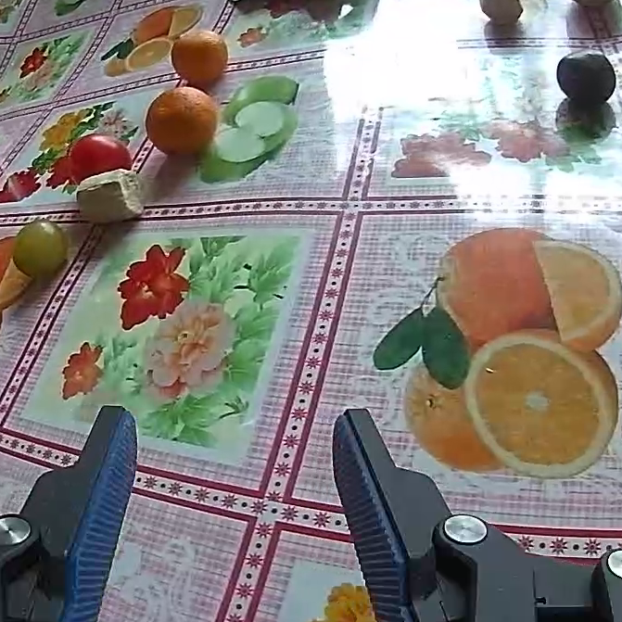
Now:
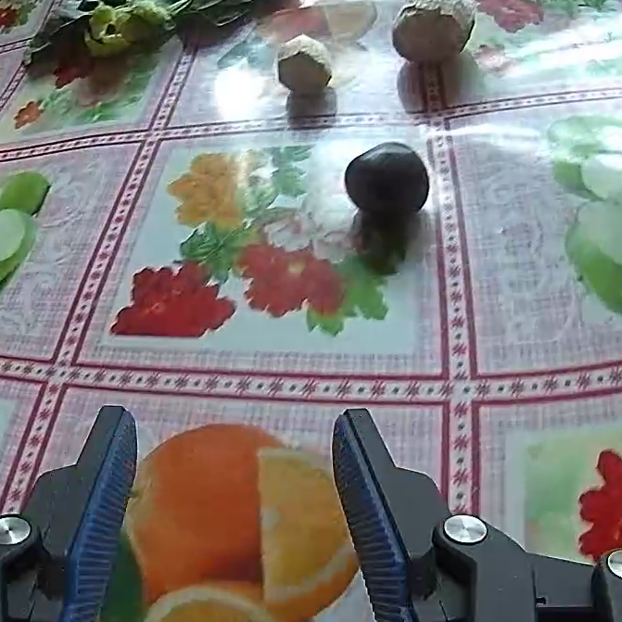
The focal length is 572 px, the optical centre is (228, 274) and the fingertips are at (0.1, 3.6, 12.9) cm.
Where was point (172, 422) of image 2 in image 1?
[463, 229]
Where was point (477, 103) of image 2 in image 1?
out of view
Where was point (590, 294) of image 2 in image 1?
out of view
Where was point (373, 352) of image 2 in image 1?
[598, 183]
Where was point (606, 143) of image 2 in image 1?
out of view
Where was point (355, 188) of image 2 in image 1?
[565, 80]
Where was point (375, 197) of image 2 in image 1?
[582, 86]
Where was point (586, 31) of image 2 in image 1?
out of view
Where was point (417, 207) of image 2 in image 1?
[608, 96]
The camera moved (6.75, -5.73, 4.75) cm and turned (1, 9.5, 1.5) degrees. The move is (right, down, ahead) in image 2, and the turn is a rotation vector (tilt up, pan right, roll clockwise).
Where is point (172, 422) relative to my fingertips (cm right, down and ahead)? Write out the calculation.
Match in image 1: (463, 229)
Lens distortion: significant, but it mostly cancels in the depth
With the camera's turn undone = (463, 229) rotated by (-1, -9.5, -1.5) degrees = (357, 236)
Disparity in y = 236 - 422 = -186 px
Pixels from centre = 236 - 274 = -38 px
Depth = (focal length × move down - pixels from centre × move ahead) / disparity = (572 × (-5.73) - (-38) × 4.75) / (-186) = (-3277.56 - (-180.5)) / (-186) = -3097.06 / (-186) = 16.7 cm
Right of the camera = (x - centre x) × depth / focal length = (172 - 228) × 16.7 / 572 = -1.6 cm
Down from the camera = (y - centre y) × depth / focal length = (422 - 274) × 16.7 / 572 = 4.3 cm
Offset = (right, down, depth) - fingertips = (-1.6, 4.3, 16.7) - (0.1, 3.6, 12.9) = (-1.7, 0.7, 3.8) cm
If I closed now, would that point be between the fingertips? no
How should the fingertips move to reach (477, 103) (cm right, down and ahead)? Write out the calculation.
Match in image 1: out of view, so can't triangulate
Depth ≈ 21.2 cm
Right of the camera ≈ 10.3 cm
Down from the camera ≈ -7.1 cm
Offset = (right, down, depth) - fingertips = (10.3, -7.1, 21.2) - (0.1, 3.6, 12.9) = (10.2, -10.7, 8.3) cm
If I closed now, would that point be between the fingertips? no
